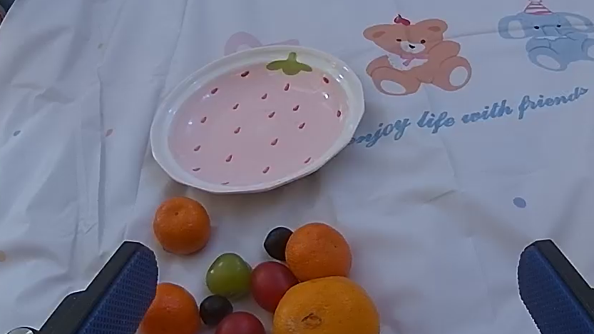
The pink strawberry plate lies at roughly 0.423 metres from the camera.
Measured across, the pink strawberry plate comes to 0.200 metres.
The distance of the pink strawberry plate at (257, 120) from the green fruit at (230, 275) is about 0.179 metres.
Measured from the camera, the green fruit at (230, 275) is 0.278 metres away.
